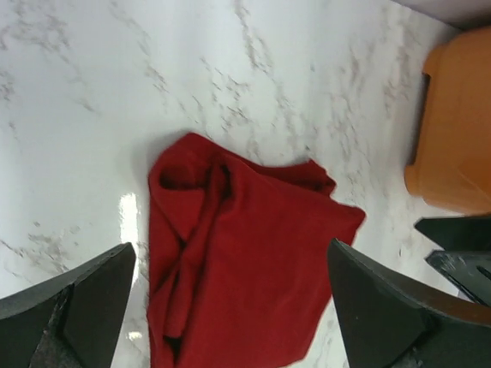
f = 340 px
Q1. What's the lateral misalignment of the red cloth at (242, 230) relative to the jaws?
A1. 1.0 centimeters right, roughly.

